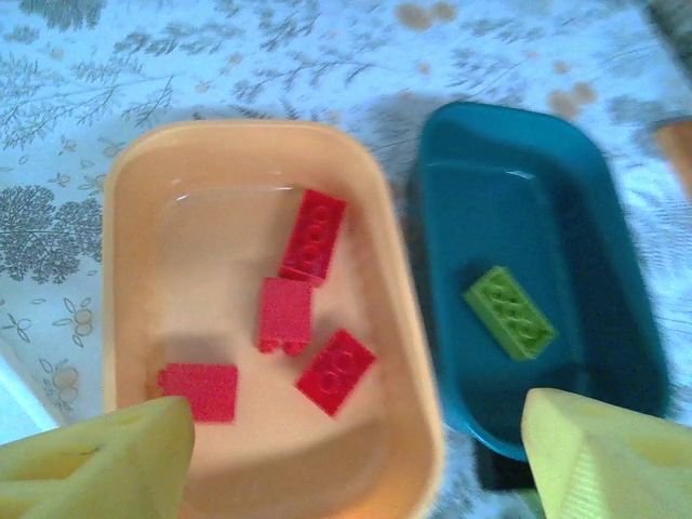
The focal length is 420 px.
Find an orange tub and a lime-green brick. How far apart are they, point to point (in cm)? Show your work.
Orange tub: pixel (202, 195), depth ≈ 29.9 cm
Lime-green brick: pixel (501, 303), depth ≈ 31.0 cm
Difference in the image plane ≈ 23.0 cm
Depth difference = 31.0 - 29.9 = 1.1 cm
Distance = sqrt(difference in the image plane^2 + depth difference^2) = sqrt(23.0^2 + 1.1^2) = 23.0 cm
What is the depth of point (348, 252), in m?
0.309
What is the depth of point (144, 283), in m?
0.258
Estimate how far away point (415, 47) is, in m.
0.416
